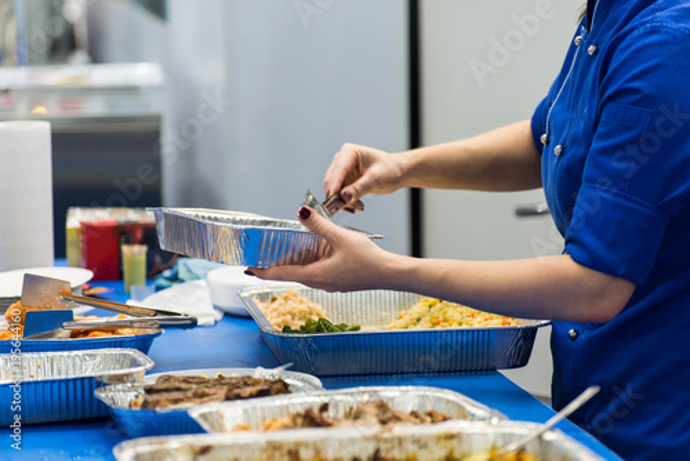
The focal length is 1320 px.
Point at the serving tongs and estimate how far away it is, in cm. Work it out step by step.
Position in the image: (65, 297)
Edge pixels: (21, 300), (196, 323)
Apparent span = sqrt((196 - 21)**2 + (323 - 300)**2) = 177 px
Physical span ~ 23.6 cm
Distance = focal length * physical span / apparent span = 1320 * 23.6 / 177 = 176.0 cm
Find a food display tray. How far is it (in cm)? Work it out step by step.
Position in the image: (341, 406)
Edge pixels: (189, 412), (501, 414)
Apparent span = sqrt((501 - 189)**2 + (414 - 412)**2) = 312 px
Physical span ~ 33.3 cm
Distance = focal length * physical span / apparent span = 1320 * 33.3 / 312 = 140.9 cm
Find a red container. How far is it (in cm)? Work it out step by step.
Position in the image: (101, 249)
Edge pixels: (97, 221), (105, 279)
Apparent span = sqrt((105 - 97)**2 + (279 - 221)**2) = 59 px
Physical span ~ 10.3 cm
Distance = focal length * physical span / apparent span = 1320 * 10.3 / 59 = 230.4 cm
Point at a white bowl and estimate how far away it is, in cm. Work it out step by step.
Position in the image: (231, 287)
Edge pixels: (209, 290), (294, 283)
Apparent span = sqrt((294 - 209)**2 + (290 - 283)**2) = 85 px
Physical span ~ 13.4 cm
Distance = focal length * physical span / apparent span = 1320 * 13.4 / 85 = 208.1 cm
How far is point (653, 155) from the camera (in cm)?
147.0
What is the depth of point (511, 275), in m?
1.523
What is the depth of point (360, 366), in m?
1.685
